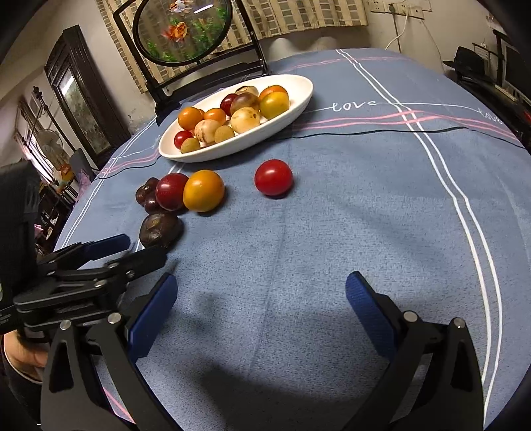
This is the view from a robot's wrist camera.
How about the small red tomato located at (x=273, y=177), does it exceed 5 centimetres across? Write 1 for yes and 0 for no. 0
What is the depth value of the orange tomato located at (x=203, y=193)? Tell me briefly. 17.0 centimetres from the camera.
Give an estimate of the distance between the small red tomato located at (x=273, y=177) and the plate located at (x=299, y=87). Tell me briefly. I'd say 20.7 centimetres.
